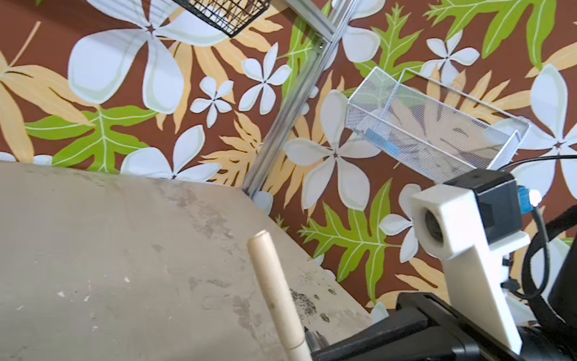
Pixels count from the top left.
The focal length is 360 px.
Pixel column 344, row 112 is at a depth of 83 centimetres.
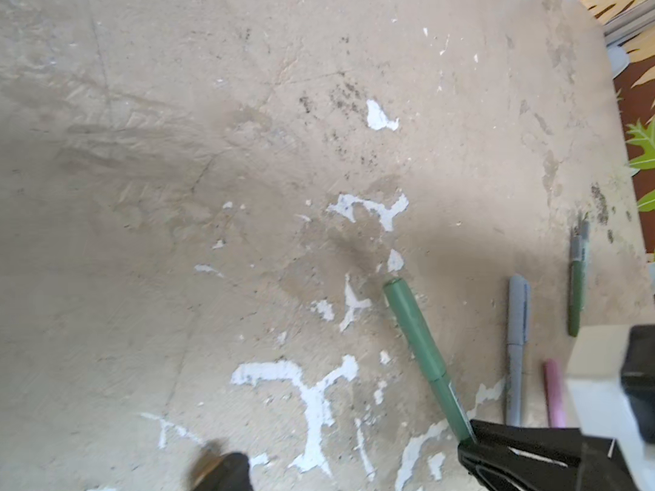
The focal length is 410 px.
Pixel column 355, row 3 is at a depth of 30 centimetres.
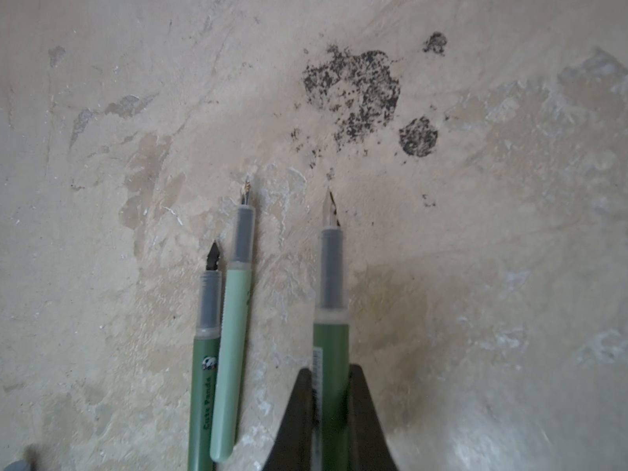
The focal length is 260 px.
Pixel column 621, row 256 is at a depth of 10 centimetres.
